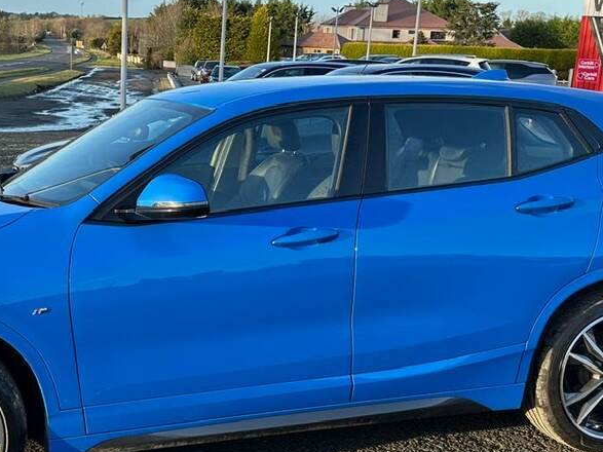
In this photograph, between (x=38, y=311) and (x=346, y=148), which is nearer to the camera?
(x=38, y=311)

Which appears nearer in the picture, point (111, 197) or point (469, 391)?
point (111, 197)

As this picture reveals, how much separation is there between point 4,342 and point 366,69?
517 inches

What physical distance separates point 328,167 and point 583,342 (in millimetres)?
1457

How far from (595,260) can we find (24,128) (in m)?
18.4

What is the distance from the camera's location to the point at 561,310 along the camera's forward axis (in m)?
4.15

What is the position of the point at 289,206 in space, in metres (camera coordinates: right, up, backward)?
(-0.06, 0.08, -3.63)

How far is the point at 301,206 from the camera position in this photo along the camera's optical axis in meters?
3.64

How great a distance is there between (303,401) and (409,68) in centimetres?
1281

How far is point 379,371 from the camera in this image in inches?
148

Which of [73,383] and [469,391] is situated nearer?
[73,383]

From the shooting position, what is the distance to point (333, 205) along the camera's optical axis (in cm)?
368

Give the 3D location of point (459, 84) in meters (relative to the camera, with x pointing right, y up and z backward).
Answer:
(0.74, 0.67, -4.23)

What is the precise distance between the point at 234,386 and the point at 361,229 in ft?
2.76

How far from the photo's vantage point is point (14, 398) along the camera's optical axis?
10.4 ft

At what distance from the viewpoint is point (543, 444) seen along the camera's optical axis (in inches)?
171

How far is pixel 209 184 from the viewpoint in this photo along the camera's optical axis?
11.7 ft

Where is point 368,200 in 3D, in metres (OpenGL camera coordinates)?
(0.28, 0.11, -3.75)

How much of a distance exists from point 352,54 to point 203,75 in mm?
33367

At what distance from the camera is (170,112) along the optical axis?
4.03 m

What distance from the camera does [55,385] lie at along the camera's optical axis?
127 inches
